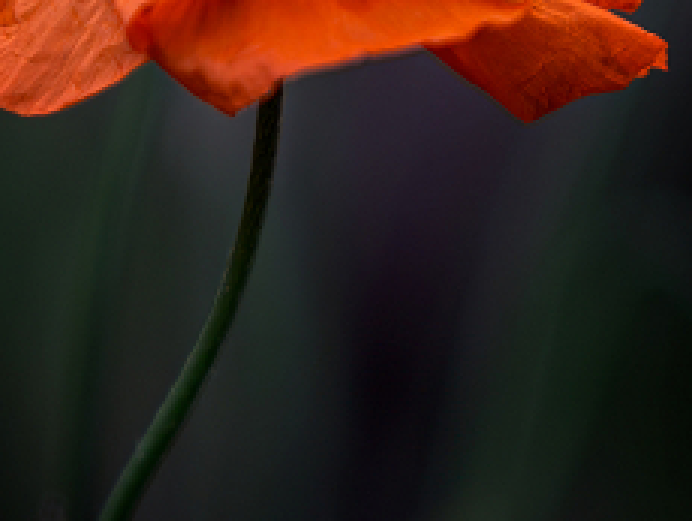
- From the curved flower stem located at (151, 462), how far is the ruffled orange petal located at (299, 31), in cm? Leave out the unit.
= 4.3
